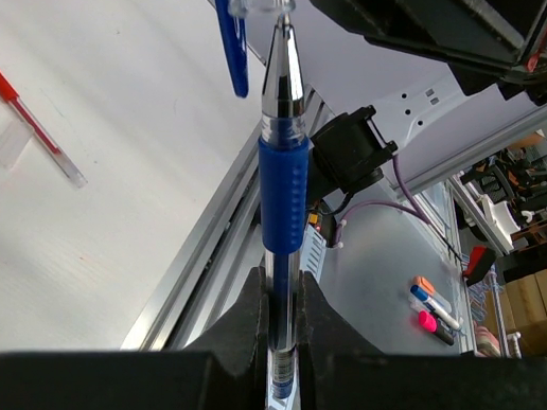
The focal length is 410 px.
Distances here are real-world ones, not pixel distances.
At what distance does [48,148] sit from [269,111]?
312 mm

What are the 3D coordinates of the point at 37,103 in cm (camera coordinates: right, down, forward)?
(-19.3, -8.3, 35.1)

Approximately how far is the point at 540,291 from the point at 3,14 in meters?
4.06

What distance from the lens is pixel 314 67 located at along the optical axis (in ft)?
2.58

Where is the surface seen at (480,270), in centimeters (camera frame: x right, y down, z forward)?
(48.3, 15.3, 93.0)

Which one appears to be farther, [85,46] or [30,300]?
[85,46]

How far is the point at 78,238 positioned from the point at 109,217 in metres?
0.04

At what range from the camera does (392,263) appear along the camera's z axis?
2.300ft

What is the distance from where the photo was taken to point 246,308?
0.10 m

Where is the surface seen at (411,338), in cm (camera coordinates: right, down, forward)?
(21.6, 20.8, 62.2)

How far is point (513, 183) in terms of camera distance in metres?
1.31

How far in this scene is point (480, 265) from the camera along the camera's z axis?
3.031 feet

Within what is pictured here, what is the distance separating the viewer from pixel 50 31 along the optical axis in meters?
0.40

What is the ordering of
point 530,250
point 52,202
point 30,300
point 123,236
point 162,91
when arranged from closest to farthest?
point 30,300, point 52,202, point 123,236, point 162,91, point 530,250

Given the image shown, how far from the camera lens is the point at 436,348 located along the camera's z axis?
2.192ft

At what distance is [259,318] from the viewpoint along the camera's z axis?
0.10 m

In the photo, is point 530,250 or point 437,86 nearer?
point 437,86

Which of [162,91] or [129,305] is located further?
[162,91]

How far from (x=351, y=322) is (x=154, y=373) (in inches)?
2.47

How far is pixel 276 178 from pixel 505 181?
4.726ft

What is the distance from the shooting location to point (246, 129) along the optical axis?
0.57 metres

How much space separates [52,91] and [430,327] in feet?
2.01

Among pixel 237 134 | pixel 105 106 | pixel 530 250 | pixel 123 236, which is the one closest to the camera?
pixel 123 236
